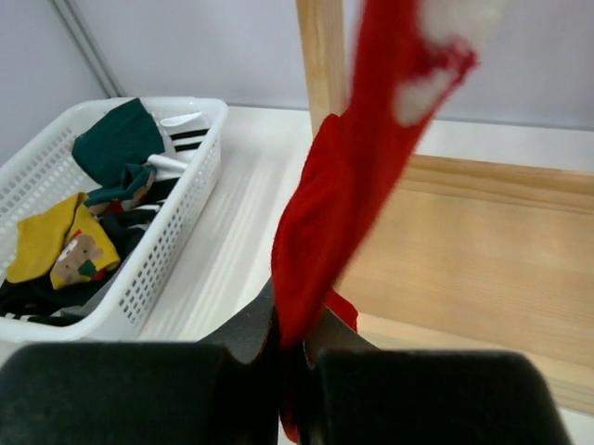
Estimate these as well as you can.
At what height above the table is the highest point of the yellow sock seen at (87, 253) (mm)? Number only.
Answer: 72
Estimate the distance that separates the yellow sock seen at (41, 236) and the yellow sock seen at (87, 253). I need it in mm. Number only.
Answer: 94
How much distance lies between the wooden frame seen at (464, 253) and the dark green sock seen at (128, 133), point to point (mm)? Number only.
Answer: 451
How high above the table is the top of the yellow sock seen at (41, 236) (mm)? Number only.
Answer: 60
